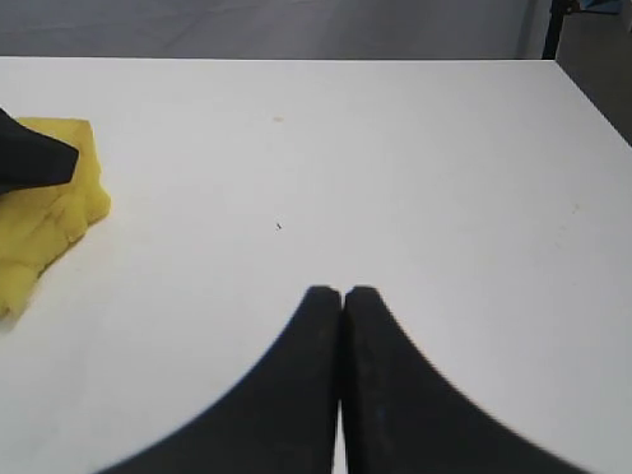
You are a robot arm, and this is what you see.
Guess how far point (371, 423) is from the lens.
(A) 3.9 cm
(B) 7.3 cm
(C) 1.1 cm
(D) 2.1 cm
B
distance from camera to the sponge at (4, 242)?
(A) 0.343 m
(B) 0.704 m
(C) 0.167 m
A
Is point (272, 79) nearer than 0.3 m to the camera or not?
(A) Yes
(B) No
B
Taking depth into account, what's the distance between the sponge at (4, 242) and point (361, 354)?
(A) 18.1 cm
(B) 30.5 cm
B
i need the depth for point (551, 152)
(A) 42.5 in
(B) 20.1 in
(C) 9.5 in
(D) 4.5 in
B
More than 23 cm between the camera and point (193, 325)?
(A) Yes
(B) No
A
